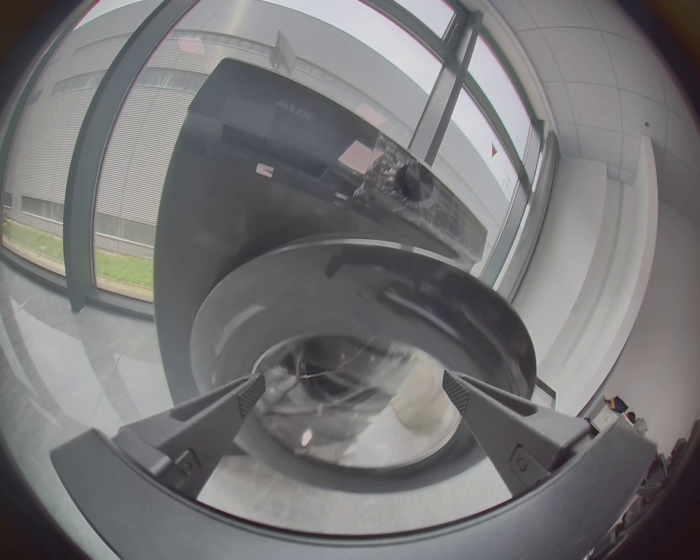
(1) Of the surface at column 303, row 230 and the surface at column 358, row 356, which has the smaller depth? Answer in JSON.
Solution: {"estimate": "surface at column 303, row 230"}
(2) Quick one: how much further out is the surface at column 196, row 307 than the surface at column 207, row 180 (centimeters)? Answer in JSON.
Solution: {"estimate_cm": 4.7}
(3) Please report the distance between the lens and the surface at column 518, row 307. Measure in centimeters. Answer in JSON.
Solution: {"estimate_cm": 165.5}
